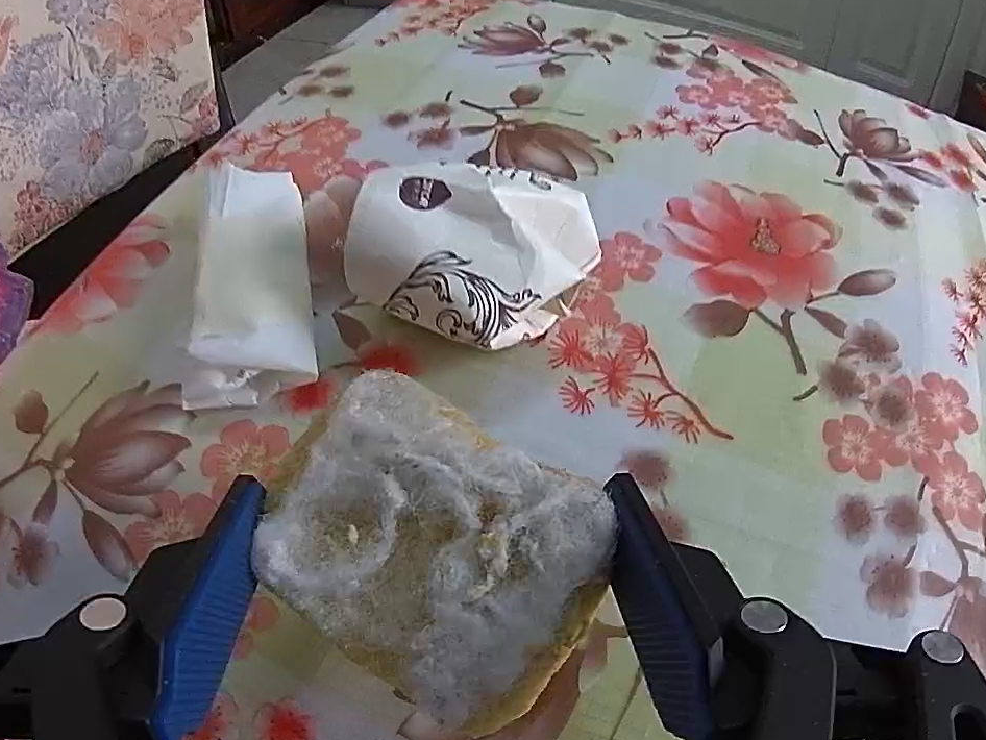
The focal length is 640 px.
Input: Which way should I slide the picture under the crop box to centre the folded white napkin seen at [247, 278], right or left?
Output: right
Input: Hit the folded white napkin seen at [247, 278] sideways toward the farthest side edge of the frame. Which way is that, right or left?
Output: right
